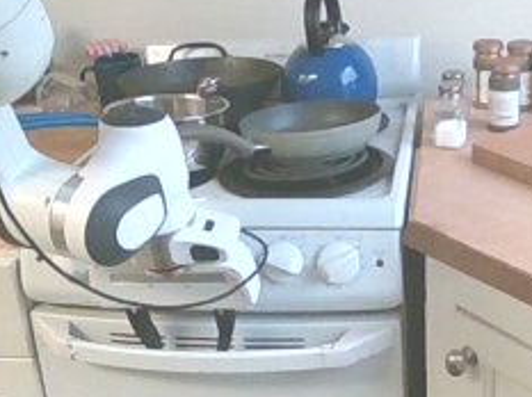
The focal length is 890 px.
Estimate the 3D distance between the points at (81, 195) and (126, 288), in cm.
21.2
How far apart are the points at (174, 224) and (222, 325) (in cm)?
16.1
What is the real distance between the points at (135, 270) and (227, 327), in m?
0.13
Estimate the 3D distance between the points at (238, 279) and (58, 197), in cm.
23.1
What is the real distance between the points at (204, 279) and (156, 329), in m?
0.13
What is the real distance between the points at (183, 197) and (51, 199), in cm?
15.2
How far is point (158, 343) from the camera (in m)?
1.12
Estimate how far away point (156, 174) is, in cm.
92.3
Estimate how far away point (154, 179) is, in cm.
91.5
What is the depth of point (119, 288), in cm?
106.0
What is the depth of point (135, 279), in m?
1.05
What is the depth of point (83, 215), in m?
0.87
